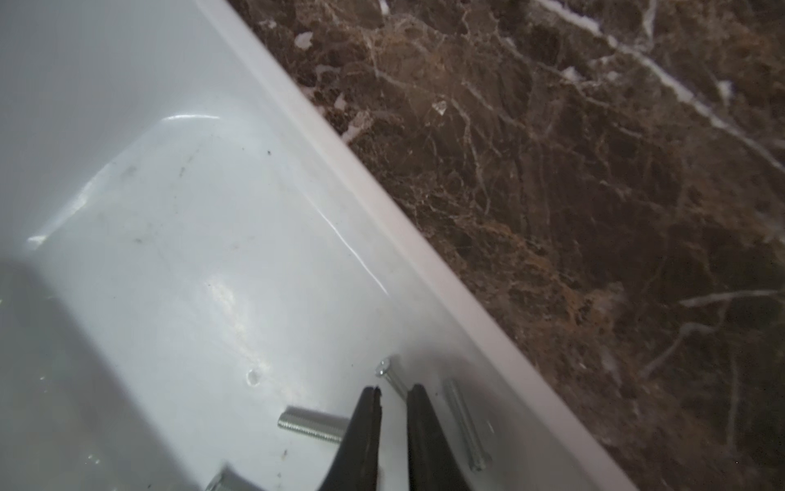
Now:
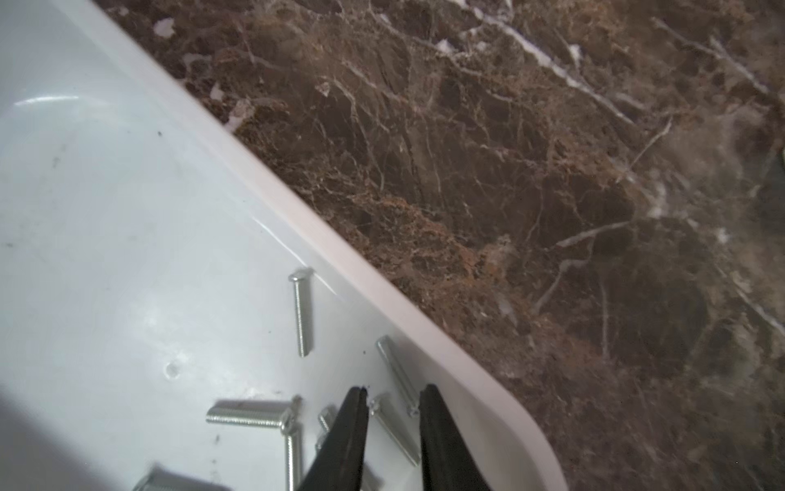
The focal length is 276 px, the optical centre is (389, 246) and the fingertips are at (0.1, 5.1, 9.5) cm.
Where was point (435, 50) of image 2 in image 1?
[560, 77]
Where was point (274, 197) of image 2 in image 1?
[379, 207]
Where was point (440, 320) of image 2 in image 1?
[532, 362]
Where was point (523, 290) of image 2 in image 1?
[632, 348]
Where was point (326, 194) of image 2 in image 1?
[429, 211]
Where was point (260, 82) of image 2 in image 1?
[381, 95]
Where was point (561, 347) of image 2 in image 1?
[673, 423]
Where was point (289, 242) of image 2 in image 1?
[375, 268]
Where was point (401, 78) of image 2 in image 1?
[520, 103]
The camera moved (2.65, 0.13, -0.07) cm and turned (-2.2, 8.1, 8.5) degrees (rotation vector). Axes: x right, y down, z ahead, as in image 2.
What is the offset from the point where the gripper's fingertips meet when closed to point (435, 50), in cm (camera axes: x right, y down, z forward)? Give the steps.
Same point in image 1: (560, 77)
Lens distortion: small
Corrected for the turn = (560, 77) rotated by (2.2, -8.1, -8.5) degrees = (488, 54)
Disparity in x = 488 - 435 = 53 px
Pixels from centre = 488 - 389 = 99 px
Depth = (focal length × move right - pixels from centre × move ahead) / disparity = (276 × 2.65 - 99 × (-0.07)) / 53 = (731.4 - (-6.93)) / 53 = 738.33 / 53 = 13.9 cm
Right of the camera ≈ 2.3 cm
Down from the camera ≈ -9.2 cm
From the fingertips = (right, down, depth) - fingertips = (2.3, -9.2, 13.9) - (0.1, 5.1, 9.5) = (2.2, -14.3, 4.4) cm
Between the fingers? no
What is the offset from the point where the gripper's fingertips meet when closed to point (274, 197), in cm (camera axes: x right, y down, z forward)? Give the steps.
Same point in image 1: (379, 207)
Lens distortion: small
Corrected for the turn = (379, 207) rotated by (2.2, -8.1, -8.5) degrees = (333, 200)
Disparity in x = 333 - 274 = 59 px
Pixels from centre = 333 - 389 = -56 px
Depth = (focal length × move right - pixels from centre × move ahead) / disparity = (276 × 2.65 - (-56) × (-0.07)) / 59 = (731.4 - 3.92) / 59 = 727.48 / 59 = 12.3 cm
Right of the camera ≈ -5.1 cm
Down from the camera ≈ -2.0 cm
From the fingertips = (right, down, depth) - fingertips = (-5.1, -2.0, 12.3) - (0.1, 5.1, 9.5) = (-5.2, -7.1, 2.8) cm
Between the fingers? no
